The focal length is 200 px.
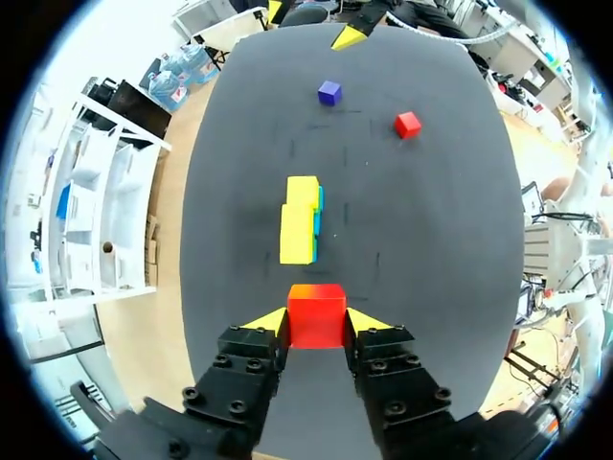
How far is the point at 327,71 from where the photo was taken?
12.21 inches

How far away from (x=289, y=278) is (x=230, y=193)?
173 mm

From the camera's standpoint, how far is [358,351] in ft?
0.223

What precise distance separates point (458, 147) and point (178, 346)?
183.4cm

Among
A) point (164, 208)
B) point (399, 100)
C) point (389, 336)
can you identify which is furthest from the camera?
point (164, 208)

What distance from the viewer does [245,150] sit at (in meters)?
0.318

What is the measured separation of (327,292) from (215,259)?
268 mm

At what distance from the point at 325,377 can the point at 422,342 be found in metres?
0.171

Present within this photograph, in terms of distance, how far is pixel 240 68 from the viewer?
34.2cm

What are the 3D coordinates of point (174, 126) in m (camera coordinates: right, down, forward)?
(-1.194, -0.919, 1.218)

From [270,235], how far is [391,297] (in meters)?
0.204

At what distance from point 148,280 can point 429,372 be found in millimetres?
1689

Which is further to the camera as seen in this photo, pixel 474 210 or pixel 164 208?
pixel 164 208

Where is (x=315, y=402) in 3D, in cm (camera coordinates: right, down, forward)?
(0.0, 30.7, 27.3)

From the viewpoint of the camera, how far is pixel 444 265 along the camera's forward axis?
10.40 inches

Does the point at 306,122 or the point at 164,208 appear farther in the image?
the point at 164,208

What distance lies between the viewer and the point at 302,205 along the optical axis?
0.206m

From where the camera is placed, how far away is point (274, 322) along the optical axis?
0.287ft

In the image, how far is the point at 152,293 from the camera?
45.16 inches

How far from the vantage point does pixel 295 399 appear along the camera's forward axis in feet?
0.912

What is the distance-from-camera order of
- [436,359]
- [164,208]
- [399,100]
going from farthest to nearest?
1. [164,208]
2. [399,100]
3. [436,359]

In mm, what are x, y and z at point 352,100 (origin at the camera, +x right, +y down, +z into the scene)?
(67, -240, 299)
